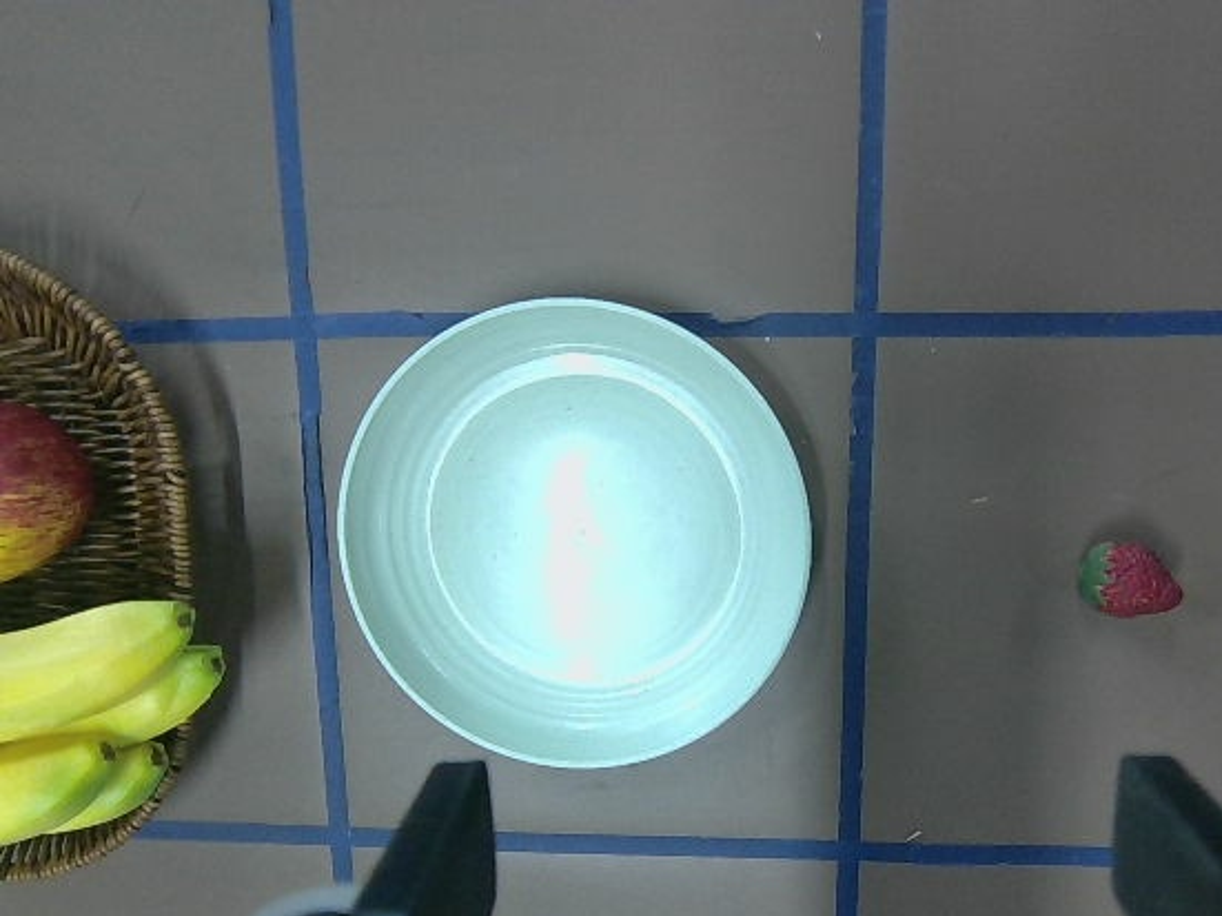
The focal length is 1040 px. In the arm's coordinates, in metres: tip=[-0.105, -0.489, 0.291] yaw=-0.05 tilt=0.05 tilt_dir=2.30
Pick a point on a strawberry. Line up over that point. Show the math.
Strawberry: pixel (1125, 582)
Where the gripper would land: (794, 511)
Gap right in the picture ≈ 0.132 m
Gap up in the picture ≈ -0.028 m
Picture right, in the arm's axes = (cos(yaw), sin(yaw)) = (cos(-0.05), sin(-0.05)) = (0.999, -0.050)
Picture up, in the arm's axes = (-sin(yaw), cos(yaw)) = (0.050, 0.999)
Move = gap right × picture right + gap up × picture up = 0.132 × (0.999, -0.050) + (-0.028) × (0.050, 0.999) = (0.130, -0.035) m
New position = tip + move = (-0.105, -0.489) + (0.130, -0.035) = (0.025, -0.524) m
Length of the move = √(0.130² + (-0.035)²) = 0.135 m
Lined up already (within 0.02 m)? 0.135 ≥ 0.02, so no
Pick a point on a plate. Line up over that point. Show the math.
Plate: pixel (573, 533)
Where the gripper would land: (794, 511)
Gap right in the picture ≈ -0.094 m
Gap up in the picture ≈ -0.010 m
Picture right, in the arm's axes = (cos(yaw), sin(yaw)) = (cos(-0.05), sin(-0.05)) = (0.999, -0.050)
Picture up, in the arm's axes = (-sin(yaw), cos(yaw)) = (0.050, 0.999)
Move = gap right × picture right + gap up × picture up = -0.094 × (0.999, -0.050) + (-0.010) × (0.050, 0.999) = (-0.094, -0.005) m
New position = tip + move = (-0.105, -0.489) + (-0.094, -0.005) = (-0.199, -0.494) m
Length of the move = √((-0.094)² + (-0.005)²) = 0.094 m
Lined up already (within 0.02 m)? 0.094 ≥ 0.02, so no
